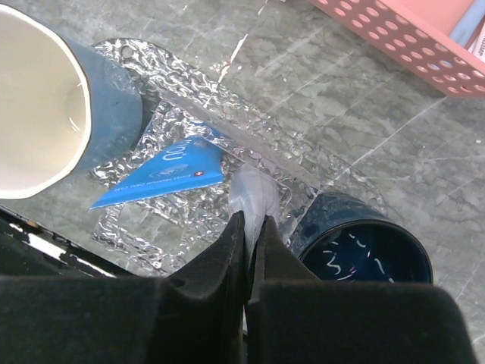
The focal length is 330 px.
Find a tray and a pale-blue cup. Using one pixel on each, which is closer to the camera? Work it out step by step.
Tray: pixel (198, 90), depth ≈ 25.6 cm
Pale-blue cup: pixel (8, 99), depth ≈ 17.9 cm
Comparison: 17.9 < 25.6
Closer: pale-blue cup
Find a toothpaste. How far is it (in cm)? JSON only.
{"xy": [167, 176], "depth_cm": 13.5}
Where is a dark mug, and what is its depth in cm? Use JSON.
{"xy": [364, 254], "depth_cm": 26.4}
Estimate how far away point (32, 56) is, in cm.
16.9
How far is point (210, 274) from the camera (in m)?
0.081
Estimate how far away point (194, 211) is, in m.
0.273
